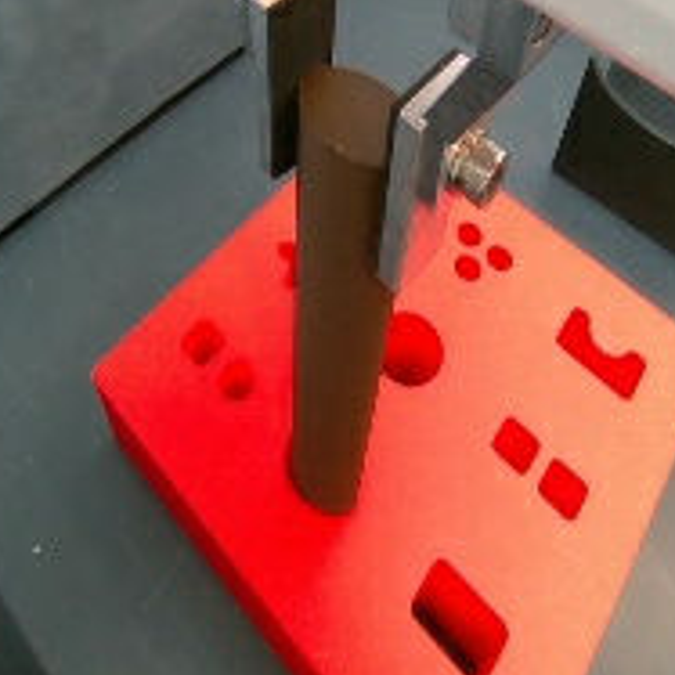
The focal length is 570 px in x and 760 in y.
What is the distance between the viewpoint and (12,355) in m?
0.328

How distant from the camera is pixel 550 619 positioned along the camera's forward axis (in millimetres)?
236

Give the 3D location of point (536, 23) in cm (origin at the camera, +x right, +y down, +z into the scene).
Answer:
(3.5, -4.1, 9.8)

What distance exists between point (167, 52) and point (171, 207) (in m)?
0.106

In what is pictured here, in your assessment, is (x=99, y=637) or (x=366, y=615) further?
(x=99, y=637)

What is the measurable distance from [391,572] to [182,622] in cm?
10.5

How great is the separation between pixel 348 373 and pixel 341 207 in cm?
5.6

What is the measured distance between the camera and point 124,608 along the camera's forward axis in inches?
10.63

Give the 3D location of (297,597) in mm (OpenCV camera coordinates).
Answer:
(-16, 79, 232)

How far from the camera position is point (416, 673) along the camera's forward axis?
223 mm

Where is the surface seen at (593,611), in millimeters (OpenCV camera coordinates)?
(105, 84, 238)

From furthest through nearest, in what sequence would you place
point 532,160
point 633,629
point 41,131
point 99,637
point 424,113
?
point 532,160
point 41,131
point 633,629
point 99,637
point 424,113

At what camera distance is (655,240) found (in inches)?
16.06

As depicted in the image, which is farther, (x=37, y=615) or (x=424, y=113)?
(x=37, y=615)

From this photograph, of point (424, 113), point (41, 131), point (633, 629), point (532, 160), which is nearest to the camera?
point (424, 113)

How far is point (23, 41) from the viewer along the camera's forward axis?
0.364 metres

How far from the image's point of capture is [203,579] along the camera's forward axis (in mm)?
279

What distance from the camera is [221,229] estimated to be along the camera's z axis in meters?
0.383

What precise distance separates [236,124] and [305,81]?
0.306 metres

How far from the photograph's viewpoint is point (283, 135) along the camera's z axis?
151 mm

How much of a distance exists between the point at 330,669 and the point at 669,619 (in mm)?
181

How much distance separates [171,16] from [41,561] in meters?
0.311

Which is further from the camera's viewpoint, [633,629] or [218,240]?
[218,240]
